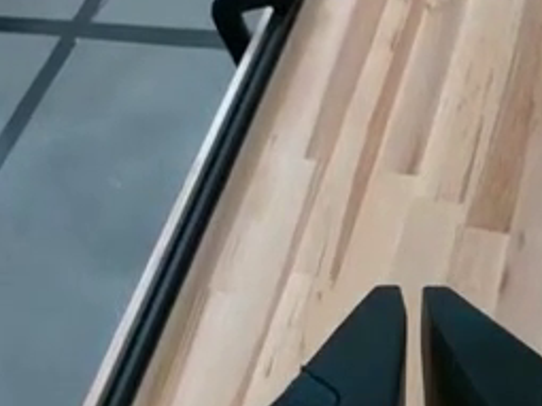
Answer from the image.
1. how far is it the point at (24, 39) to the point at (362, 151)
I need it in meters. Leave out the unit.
2.01
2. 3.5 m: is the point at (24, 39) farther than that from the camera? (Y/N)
N.
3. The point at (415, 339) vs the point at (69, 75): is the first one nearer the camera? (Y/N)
Y.
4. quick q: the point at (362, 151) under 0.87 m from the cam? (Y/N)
Y.
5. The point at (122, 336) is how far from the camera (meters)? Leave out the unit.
0.61
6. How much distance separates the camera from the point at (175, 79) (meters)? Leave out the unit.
2.06
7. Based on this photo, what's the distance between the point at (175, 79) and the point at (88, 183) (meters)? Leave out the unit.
0.39
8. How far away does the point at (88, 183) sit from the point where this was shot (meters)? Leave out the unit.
1.95
